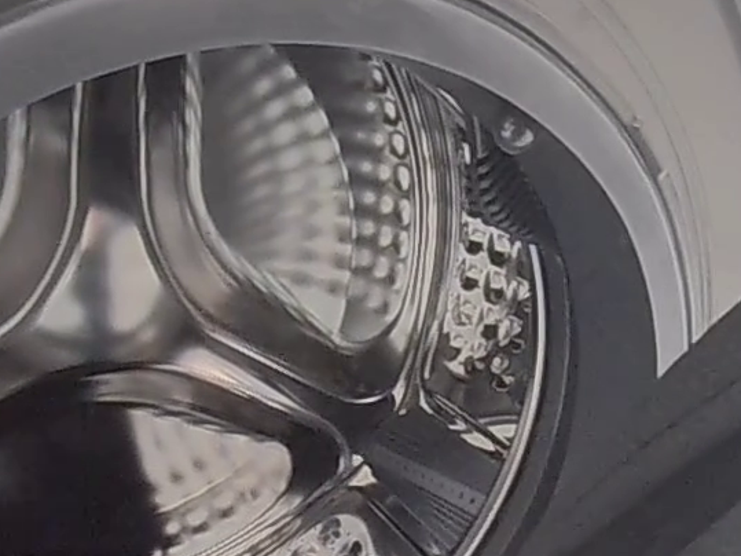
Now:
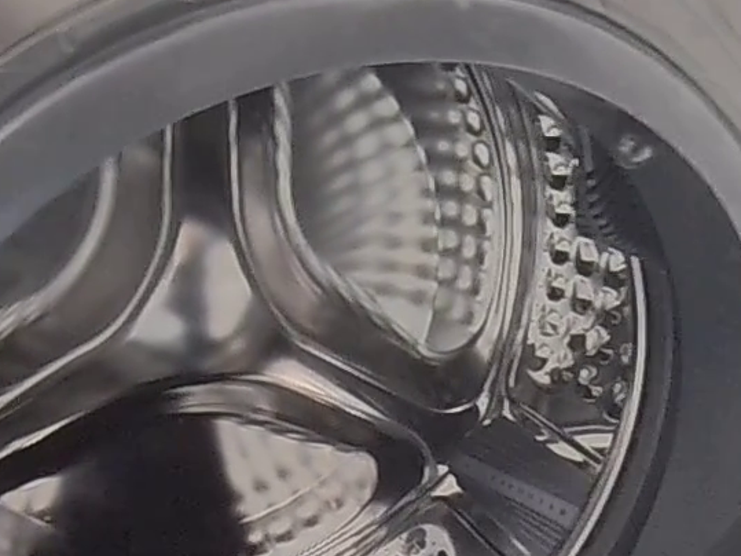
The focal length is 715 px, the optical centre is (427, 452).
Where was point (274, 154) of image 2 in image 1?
[184, 143]
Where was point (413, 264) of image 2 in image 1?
[329, 254]
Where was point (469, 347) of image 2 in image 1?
[384, 337]
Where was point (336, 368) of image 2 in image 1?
[249, 358]
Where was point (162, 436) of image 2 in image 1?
[76, 427]
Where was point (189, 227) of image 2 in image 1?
[95, 215]
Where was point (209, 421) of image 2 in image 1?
[124, 412]
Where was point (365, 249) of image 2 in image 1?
[281, 238]
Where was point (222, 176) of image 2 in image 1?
[130, 164]
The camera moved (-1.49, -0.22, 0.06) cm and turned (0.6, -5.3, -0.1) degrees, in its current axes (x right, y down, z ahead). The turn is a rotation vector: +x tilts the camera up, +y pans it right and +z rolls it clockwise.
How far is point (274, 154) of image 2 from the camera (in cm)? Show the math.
Same point in image 1: (184, 143)
Lens distortion: too large to triangulate
Depth ≈ 40.2 cm
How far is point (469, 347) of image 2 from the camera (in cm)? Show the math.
Same point in image 1: (384, 337)
Lens distortion: small
Corrected for the turn = (384, 337) rotated by (-0.6, 5.3, 0.1) degrees = (450, 345)
Disparity in x = 450 − 469 = -19 px
Pixels from centre = 450 − 427 = 23 px
Depth = (focal length × move right − pixels from centre × move ahead) / disparity = (715 × (-1.49) − 23 × 0.06) / (-19) = (-1065.35 − 1.38) / (-19) = -1066.73 / (-19) = 56.1 cm
